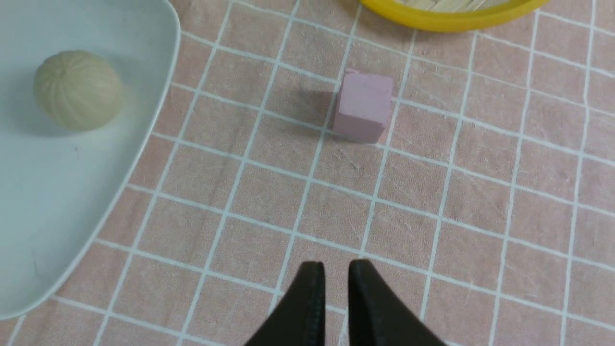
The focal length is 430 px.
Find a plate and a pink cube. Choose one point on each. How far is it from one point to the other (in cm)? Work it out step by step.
Plate: at (65, 168), depth ≈ 28.8 cm
Pink cube: at (362, 121), depth ≈ 29.0 cm
Offset across the image ≈ 19.8 cm
Depth offset = 29.0 − 28.8 = 0.2 cm
Straight-line distance = √(offset across the image² + depth offset²) = √(19.8² + 0.2²) = 19.8 cm
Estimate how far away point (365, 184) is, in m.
0.309
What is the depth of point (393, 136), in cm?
32.2
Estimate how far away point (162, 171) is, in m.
0.299
